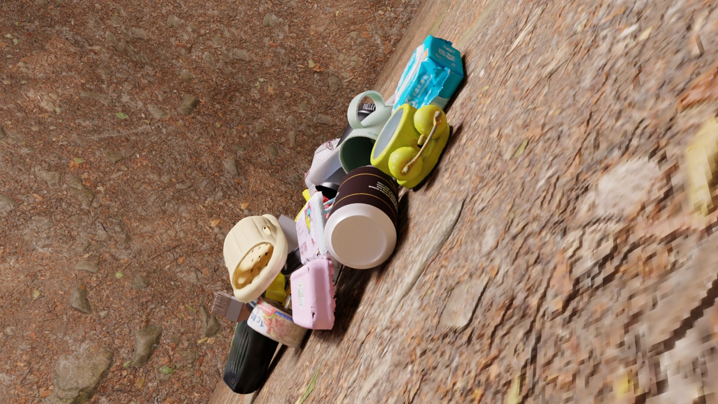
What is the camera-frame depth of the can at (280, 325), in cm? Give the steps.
Edges: (252, 310), (304, 336)
Physical span parallel to the image plane ≈ 8.4 cm
Span in pixels = √((304 - 252)² + (336 - 310)²) = 58 px
Focal length ≈ 510 px
Distance from the camera = focal length · physical span / span in pixels = 510 · 8.4 / 58 = 73.9 cm
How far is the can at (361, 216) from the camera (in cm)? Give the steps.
Edges: (361, 166), (361, 269)
Physical span parallel to the image plane ≈ 11.0 cm
Span in pixels = 269 - 166 = 103 px
Distance from the camera = focal length · physical span / span in pixels = 510 · 11.0 / 103 = 54.5 cm
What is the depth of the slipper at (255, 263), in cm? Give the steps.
Edges: (252, 215), (252, 300)
Physical span parallel to the image plane ≈ 13.6 cm
Span in pixels = 300 - 215 = 85 px
Distance from the camera = focal length · physical span / span in pixels = 510 · 13.6 / 85 = 81.6 cm
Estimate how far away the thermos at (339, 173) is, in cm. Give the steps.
Edges: (372, 102), (324, 195)
Physical span parallel to the image plane ≈ 19.1 cm
Span in pixels = √((372 - 324)² + (195 - 102)²) = 105 px
Distance from the camera = focal length · physical span / span in pixels = 510 · 19.1 / 105 = 92.8 cm
